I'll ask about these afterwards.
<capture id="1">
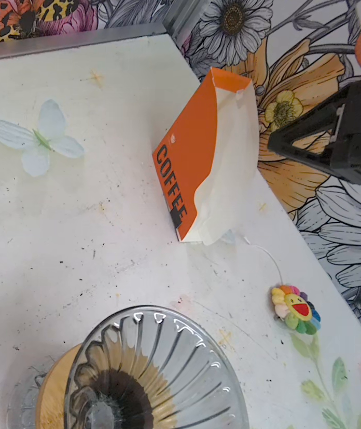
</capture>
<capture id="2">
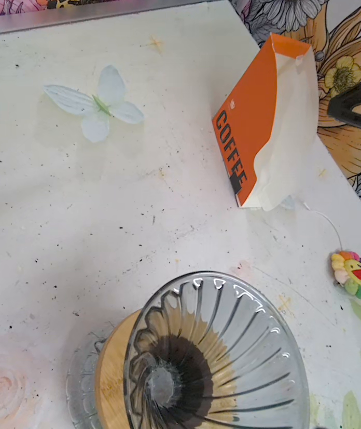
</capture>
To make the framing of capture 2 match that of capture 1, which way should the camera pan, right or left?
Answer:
right
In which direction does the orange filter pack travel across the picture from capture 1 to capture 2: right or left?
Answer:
right
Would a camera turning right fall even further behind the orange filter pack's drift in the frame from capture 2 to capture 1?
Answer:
yes
